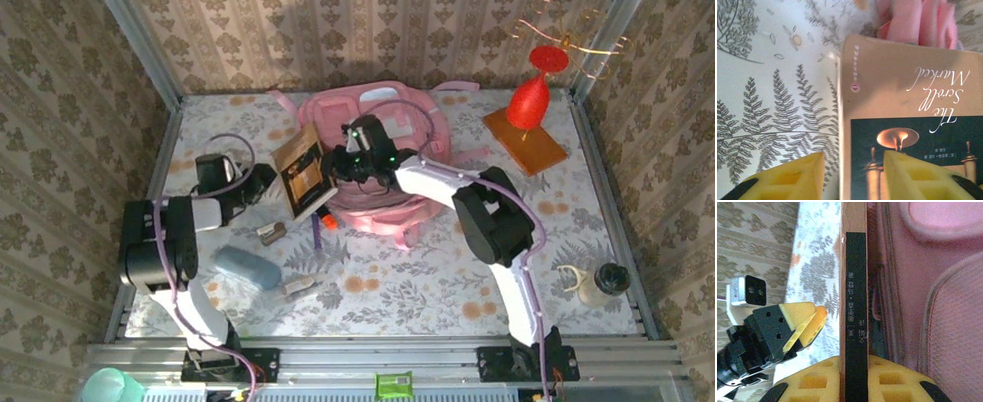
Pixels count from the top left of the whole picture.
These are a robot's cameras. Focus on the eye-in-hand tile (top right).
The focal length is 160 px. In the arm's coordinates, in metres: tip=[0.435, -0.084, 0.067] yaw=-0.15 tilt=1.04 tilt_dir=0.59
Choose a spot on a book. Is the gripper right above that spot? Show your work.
Book: pixel (916, 83)
Spot straight below the gripper: (804, 152)
Offset right in the image ≈ 0.064 m
Offset up in the image ≈ 0.054 m
Image right, in the arm's axes = (cos(yaw), sin(yaw)) = (cos(-0.15), sin(-0.15)) = (0.989, -0.149)
Image up, in the arm's axes = (-sin(yaw), cos(yaw)) = (0.149, 0.989)
Move = offset right × image right + offset up × image up = 0.064 × (0.989, -0.149) + 0.054 × (0.149, 0.989) = (0.071, 0.044) m
Target = tip + move = (0.435, -0.084) + (0.071, 0.044) = (0.506, -0.040) m
Distance to move = √(0.071² + 0.044²) = 0.084 m
Lined up (within 0.02 m)? 0.084 ≥ 0.02, so no
